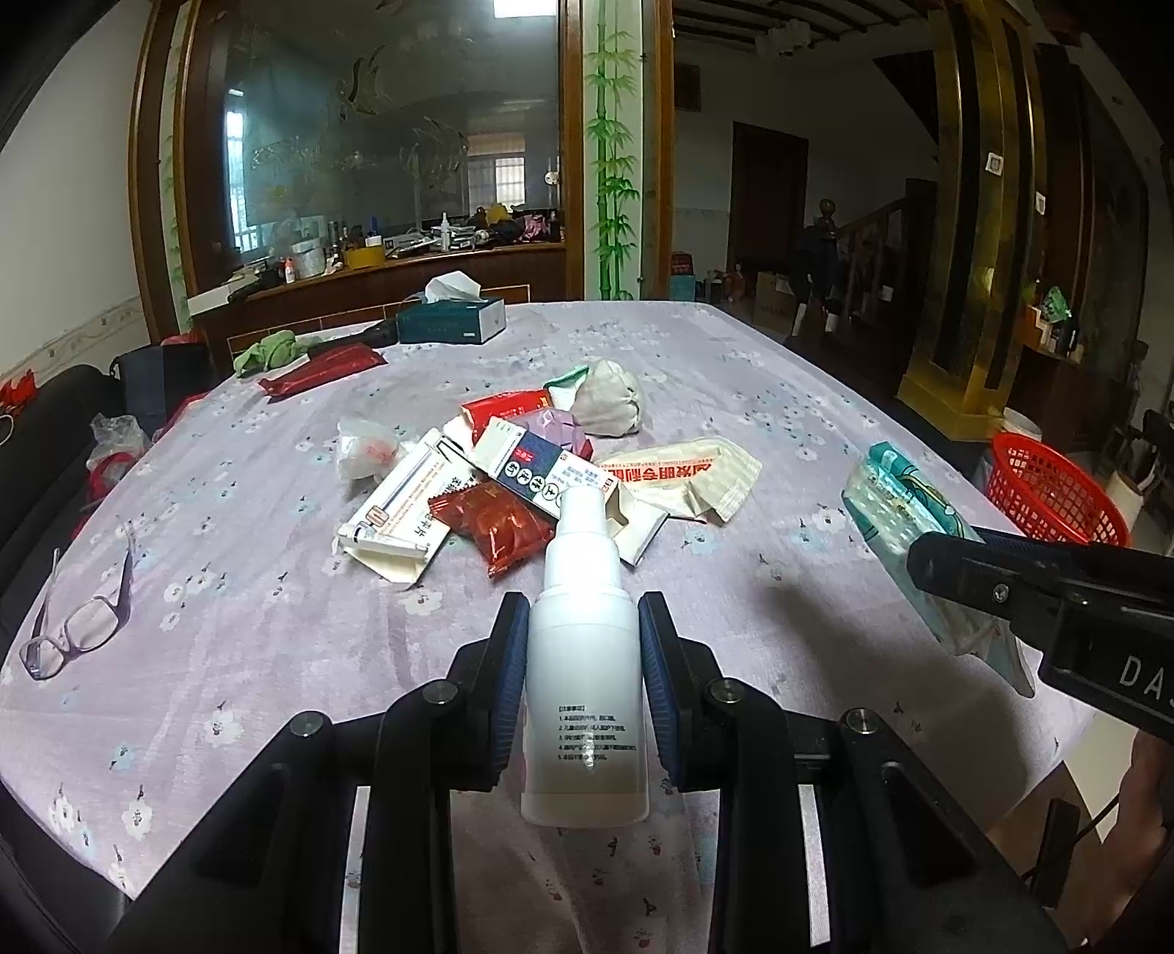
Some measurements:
1. Tell me how far into the scene the lilac flowered cloth @ <250, 627> sits, measured from the camera.
(A) 0.025 m
(B) 0.049 m
(C) 0.099 m
(D) 0.197 m
(D)
2. Give me the width of the white bottle @ <585, 687>, please.
(A) 0.043 m
(B) 0.027 m
(B)
3. Which is further into the scene, the dark wooden sideboard @ <515, 273> or the white bottle @ <585, 687>?
(A) the white bottle
(B) the dark wooden sideboard
(B)
